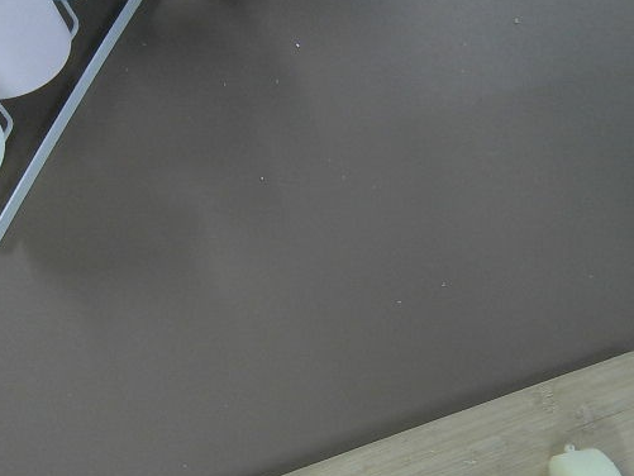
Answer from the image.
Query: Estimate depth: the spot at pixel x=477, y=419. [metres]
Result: About 0.390 metres.
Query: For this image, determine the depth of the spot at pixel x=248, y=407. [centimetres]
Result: The camera is 39.5 centimetres from the spot at pixel x=248, y=407.
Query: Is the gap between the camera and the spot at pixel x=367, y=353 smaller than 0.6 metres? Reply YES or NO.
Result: YES
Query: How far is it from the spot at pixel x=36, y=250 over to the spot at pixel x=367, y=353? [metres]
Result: Roughly 0.239 metres in a straight line.
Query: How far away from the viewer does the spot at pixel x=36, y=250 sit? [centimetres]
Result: It's about 40.8 centimetres away.
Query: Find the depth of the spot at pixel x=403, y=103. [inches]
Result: The spot at pixel x=403, y=103 sits about 18.1 inches away.
